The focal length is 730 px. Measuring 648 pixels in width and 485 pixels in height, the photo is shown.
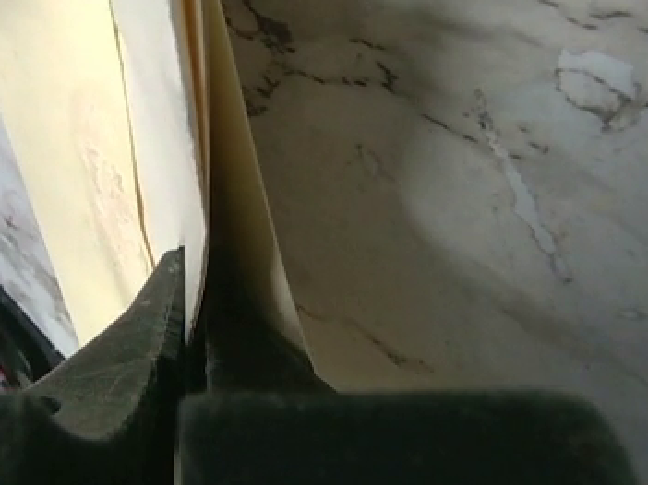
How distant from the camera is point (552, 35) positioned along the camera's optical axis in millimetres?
71

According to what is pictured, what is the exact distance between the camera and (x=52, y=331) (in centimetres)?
31.4

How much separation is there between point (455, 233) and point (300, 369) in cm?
2.7

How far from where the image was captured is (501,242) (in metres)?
0.091

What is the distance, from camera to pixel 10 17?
0.165 metres

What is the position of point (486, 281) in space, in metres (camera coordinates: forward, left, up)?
(0.096, -0.020, -0.005)

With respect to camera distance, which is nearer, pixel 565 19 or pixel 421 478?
pixel 421 478

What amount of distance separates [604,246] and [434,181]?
0.022 metres

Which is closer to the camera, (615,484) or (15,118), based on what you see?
(615,484)

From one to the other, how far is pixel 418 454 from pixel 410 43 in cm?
6.0

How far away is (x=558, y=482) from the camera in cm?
3.4

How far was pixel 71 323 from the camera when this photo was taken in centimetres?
28.2

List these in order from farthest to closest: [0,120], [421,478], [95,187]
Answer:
[0,120], [95,187], [421,478]

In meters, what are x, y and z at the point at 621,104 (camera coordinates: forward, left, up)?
(0.070, -0.028, 0.013)

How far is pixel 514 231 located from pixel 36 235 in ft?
0.685

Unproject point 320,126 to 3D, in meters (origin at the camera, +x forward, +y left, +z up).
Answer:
(0.104, 0.001, 0.017)

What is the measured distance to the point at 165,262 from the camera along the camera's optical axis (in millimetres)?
133

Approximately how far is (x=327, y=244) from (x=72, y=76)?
78mm

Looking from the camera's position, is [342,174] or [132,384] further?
[342,174]

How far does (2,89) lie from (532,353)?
16.5 cm

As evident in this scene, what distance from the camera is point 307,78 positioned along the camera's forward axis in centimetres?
10.0

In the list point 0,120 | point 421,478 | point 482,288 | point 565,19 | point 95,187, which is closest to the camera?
point 421,478

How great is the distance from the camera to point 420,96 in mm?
87
